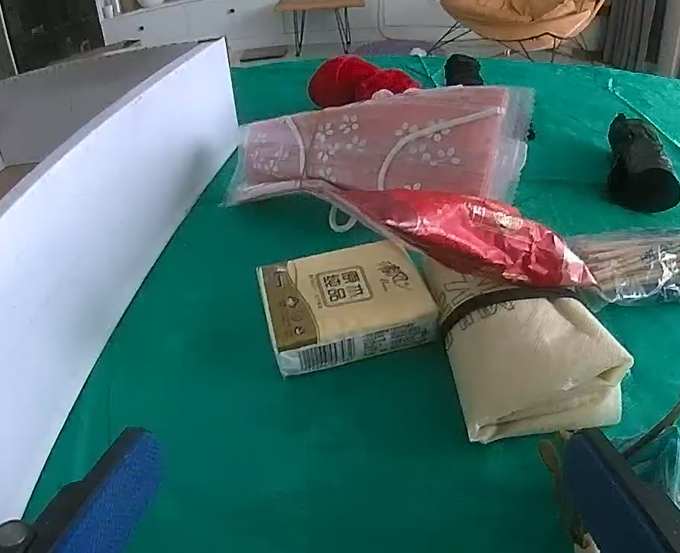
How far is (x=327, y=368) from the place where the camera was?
0.20 m

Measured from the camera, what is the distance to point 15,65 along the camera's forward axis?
2596mm

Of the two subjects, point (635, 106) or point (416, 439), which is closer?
point (416, 439)

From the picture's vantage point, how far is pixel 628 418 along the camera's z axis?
0.17 m

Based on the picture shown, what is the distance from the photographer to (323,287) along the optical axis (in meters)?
0.21

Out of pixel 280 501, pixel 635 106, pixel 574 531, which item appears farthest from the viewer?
pixel 635 106

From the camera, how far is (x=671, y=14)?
1.66 meters

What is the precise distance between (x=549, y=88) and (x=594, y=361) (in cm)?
41.7

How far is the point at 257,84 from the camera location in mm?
507

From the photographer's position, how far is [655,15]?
1.75m

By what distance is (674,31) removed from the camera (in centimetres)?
168.5

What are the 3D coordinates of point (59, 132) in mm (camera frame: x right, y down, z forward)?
(-265, -137, 376)

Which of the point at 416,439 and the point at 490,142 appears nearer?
the point at 416,439

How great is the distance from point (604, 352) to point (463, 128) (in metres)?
0.12

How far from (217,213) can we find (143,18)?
287.5cm

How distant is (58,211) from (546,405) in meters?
0.22

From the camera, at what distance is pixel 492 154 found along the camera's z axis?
206mm

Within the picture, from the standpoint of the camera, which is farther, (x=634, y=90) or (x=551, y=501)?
(x=634, y=90)

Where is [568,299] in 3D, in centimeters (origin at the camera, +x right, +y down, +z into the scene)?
(9.9, 0.9, 18.9)

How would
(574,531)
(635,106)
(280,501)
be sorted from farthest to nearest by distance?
(635,106) > (280,501) > (574,531)

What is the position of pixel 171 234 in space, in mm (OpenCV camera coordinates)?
(-108, -28, 290)

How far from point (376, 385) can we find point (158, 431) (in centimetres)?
9.6

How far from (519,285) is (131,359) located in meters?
0.18
